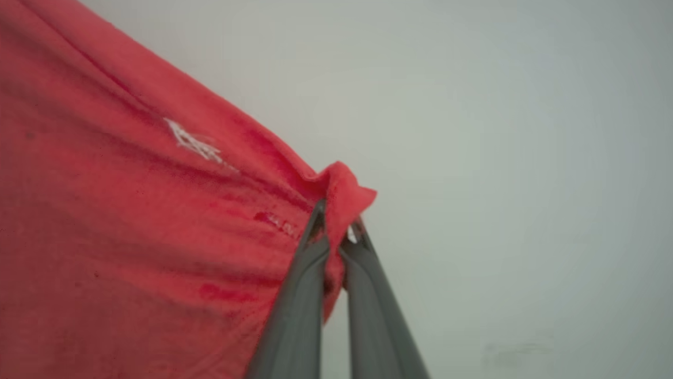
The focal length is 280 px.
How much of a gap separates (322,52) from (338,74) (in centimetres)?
2.2

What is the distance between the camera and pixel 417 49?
0.24m

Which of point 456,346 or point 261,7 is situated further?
point 456,346

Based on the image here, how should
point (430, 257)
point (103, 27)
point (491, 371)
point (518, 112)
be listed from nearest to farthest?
point (103, 27)
point (518, 112)
point (430, 257)
point (491, 371)

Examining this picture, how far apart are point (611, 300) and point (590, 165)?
18.5 cm

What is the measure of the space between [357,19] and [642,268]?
40.8cm

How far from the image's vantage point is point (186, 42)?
0.790ft

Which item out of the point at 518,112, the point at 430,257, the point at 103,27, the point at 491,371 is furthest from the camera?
the point at 491,371

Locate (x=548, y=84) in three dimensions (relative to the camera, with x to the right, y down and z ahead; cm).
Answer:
(18.4, -9.1, 24.3)

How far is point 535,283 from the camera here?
320mm

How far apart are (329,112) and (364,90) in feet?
0.12

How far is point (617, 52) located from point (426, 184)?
0.20 m

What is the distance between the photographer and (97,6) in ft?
0.76

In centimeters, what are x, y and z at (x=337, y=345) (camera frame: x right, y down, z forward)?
(0.1, 21.2, 38.1)

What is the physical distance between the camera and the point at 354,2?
0.744ft

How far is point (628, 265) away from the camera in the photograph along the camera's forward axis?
1.007ft

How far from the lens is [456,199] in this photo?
0.934 feet

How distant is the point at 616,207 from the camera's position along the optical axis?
282 millimetres

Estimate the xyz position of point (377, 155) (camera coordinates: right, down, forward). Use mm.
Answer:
(40, -33, 271)

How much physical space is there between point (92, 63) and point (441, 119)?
0.924 feet

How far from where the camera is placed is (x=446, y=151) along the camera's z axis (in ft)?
0.88

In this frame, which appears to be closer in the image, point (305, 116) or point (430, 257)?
point (305, 116)

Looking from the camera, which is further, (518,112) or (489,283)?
(489,283)
